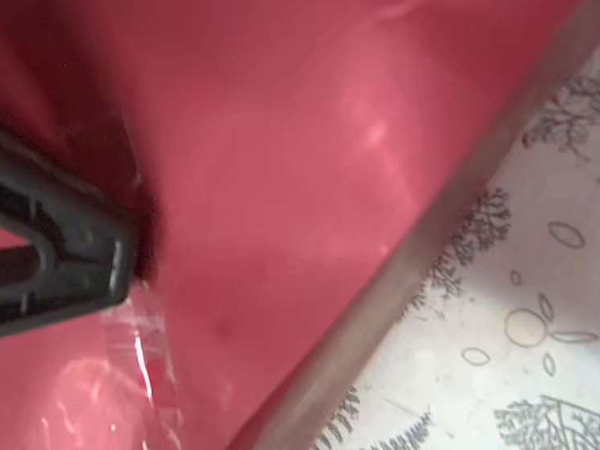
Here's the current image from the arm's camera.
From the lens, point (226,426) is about nine centimetres away.
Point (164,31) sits eight centimetres from the camera.
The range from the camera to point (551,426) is fourteen centimetres.
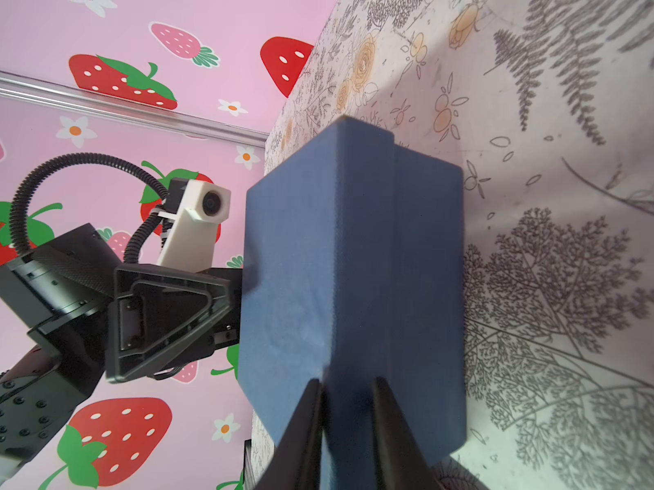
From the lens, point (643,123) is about seven centimetres away.
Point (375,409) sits eight centimetres from the camera.
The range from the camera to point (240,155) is seventy-four centimetres.
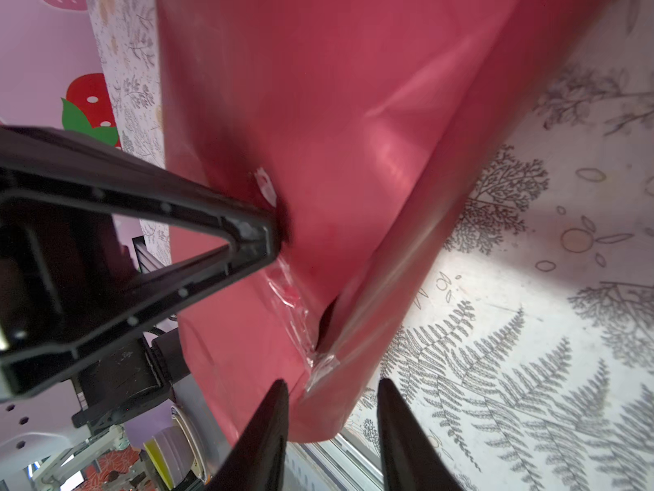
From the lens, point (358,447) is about twenty-four centimetres away.
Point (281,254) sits eleven centimetres from the camera.
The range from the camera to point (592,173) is nine centimetres.
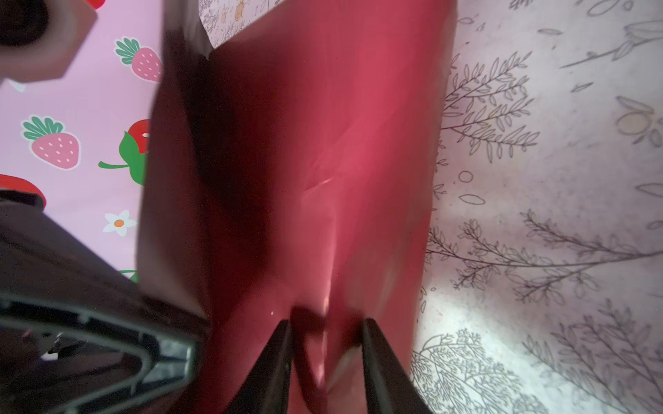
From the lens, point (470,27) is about twelve centimetres away.
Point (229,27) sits thirty centimetres from the camera.
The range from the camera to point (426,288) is thirteen centimetres.
